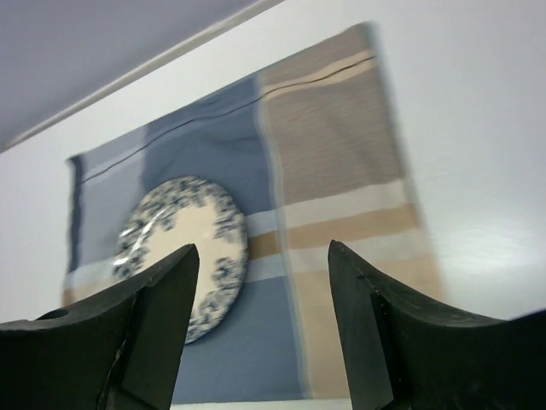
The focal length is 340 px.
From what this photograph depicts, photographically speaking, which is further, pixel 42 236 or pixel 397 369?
pixel 42 236

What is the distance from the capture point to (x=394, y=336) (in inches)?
2.77

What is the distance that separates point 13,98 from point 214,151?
477 mm

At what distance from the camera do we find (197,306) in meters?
0.41

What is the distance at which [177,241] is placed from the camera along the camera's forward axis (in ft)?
1.46

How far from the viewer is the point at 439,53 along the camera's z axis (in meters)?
0.36

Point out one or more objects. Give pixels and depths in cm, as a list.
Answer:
- cloth (333, 137): 38.4 cm
- plate (171, 231): 45.3 cm

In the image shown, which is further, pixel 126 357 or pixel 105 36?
pixel 105 36

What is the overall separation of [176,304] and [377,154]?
0.964ft

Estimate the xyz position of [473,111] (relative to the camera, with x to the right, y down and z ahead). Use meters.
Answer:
(0.195, -0.094, 0.328)

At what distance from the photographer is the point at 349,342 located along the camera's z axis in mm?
113

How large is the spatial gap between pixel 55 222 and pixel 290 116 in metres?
0.46

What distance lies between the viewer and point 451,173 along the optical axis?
0.32 meters

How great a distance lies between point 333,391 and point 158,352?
0.903 ft

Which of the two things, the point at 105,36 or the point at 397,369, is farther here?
the point at 105,36

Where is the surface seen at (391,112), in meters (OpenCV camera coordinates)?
(0.126, -0.103, 0.363)

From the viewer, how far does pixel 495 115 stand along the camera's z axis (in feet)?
1.04

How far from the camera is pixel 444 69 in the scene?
350 mm
